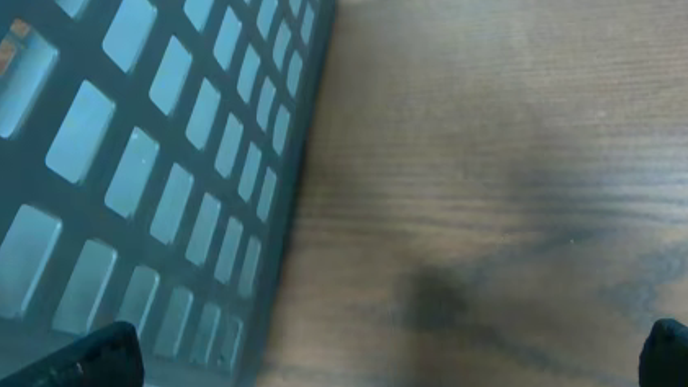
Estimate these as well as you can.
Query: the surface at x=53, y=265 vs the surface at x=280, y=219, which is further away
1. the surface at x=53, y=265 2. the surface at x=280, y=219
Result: 2.
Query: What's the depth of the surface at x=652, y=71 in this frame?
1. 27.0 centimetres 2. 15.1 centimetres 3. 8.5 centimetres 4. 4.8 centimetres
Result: 1.
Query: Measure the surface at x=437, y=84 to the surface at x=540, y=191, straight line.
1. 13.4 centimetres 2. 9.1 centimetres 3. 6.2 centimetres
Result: 2.
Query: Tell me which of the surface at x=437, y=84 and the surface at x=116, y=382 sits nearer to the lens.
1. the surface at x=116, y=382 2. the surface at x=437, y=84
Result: 1.
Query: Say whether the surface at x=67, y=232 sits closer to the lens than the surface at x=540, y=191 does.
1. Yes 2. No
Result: 1.
